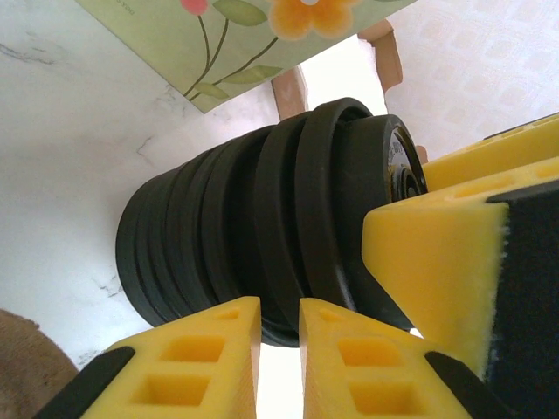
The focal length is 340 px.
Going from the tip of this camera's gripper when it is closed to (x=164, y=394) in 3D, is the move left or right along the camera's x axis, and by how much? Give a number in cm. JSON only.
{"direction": "left", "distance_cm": 2.1}

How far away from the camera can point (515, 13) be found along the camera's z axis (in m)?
0.45

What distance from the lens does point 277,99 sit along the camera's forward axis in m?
0.28

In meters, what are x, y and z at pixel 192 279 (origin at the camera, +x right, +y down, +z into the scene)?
(-0.029, 0.025, 0.117)

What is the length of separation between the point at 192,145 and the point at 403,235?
15.7 cm

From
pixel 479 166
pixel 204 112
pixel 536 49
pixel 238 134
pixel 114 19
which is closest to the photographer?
pixel 479 166

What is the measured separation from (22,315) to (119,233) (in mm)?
45

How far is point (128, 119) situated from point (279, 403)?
0.19 meters

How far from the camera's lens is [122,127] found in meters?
0.17

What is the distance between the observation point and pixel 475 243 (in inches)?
2.03

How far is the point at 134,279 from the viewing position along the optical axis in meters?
0.14

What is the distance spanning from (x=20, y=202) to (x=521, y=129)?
19.4 cm

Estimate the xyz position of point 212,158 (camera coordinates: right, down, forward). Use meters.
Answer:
(-0.025, -0.019, 0.133)

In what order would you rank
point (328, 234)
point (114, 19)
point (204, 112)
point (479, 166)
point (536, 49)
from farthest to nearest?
point (536, 49)
point (204, 112)
point (114, 19)
point (479, 166)
point (328, 234)

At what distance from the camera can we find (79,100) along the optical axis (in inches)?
6.05

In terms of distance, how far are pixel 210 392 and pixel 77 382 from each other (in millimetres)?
22

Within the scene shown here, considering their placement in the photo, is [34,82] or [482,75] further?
[482,75]

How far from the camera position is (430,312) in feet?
0.21

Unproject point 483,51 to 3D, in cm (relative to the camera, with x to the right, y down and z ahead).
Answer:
(29.2, -22.4, 48.2)

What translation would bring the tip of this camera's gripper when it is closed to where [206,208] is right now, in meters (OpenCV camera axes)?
(-0.025, -0.030, 0.019)

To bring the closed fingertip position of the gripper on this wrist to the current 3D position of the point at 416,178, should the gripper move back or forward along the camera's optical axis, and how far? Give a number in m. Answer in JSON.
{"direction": "forward", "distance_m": 0.033}

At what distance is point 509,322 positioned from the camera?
5.2cm

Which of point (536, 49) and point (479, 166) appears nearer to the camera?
point (479, 166)

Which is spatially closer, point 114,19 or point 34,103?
point 34,103

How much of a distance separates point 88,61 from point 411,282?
0.560ft

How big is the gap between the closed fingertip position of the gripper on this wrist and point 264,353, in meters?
0.13

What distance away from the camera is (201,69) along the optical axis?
7.20 inches
